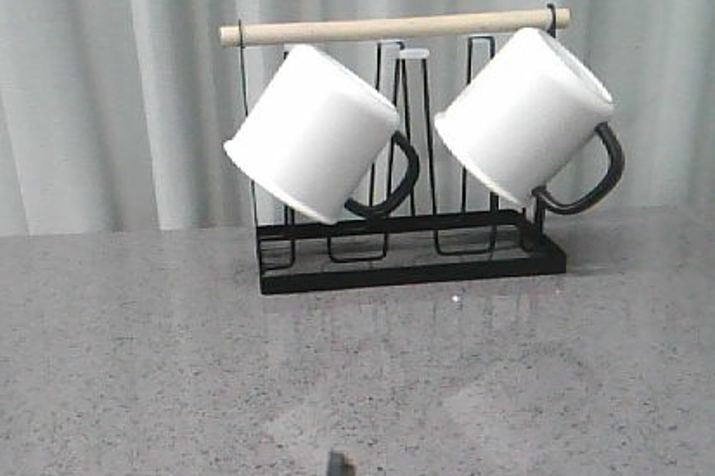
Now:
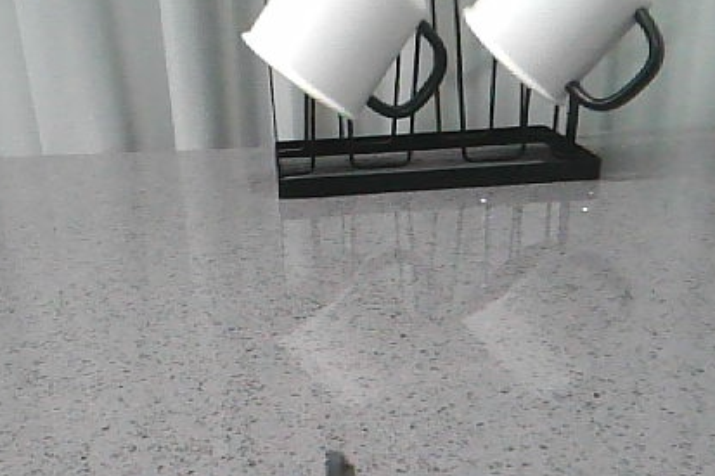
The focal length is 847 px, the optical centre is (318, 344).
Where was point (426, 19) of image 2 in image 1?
[400, 129]
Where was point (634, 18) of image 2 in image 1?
[595, 131]
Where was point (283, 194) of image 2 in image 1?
[264, 289]
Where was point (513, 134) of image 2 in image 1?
[484, 217]
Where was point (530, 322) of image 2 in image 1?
[498, 455]
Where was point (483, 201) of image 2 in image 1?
[456, 300]
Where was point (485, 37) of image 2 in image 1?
[456, 148]
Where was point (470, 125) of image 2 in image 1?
[443, 204]
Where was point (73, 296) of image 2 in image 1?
[64, 418]
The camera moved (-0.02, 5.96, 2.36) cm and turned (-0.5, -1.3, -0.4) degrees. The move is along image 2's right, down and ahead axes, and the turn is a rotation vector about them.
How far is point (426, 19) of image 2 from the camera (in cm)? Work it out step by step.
Same point in image 1: (400, 129)
Lens distortion: small
With the camera's turn undone = (400, 129) rotated by (0.5, 1.3, 0.4) degrees = (421, 121)
Parallax in y = 121 - 19 = 102 px
Pixels from centre = 121 - 344 = -223 px
Depth = (focal length * move down - pixels from centre * move ahead) / parallax = (847 * 5.96 - (-223) * 2.36) / 102 = (5048.12 - (-526.28)) / 102 = 5574.4 / 102 = 54.7 cm
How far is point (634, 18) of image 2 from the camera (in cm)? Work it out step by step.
Same point in image 1: (595, 131)
Lens distortion: small
With the camera's turn undone = (595, 131) rotated by (0.5, 1.3, 0.4) degrees = (619, 123)
Parallax in y = 123 - 18 = 105 px
Pixels from centre = 123 - 344 = -221 px
Depth = (focal length * move down - pixels from centre * move ahead) / parallax = (847 * 5.96 - (-221) * 2.36) / 105 = (5048.12 - (-521.56)) / 105 = 5569.68 / 105 = 53.0 cm
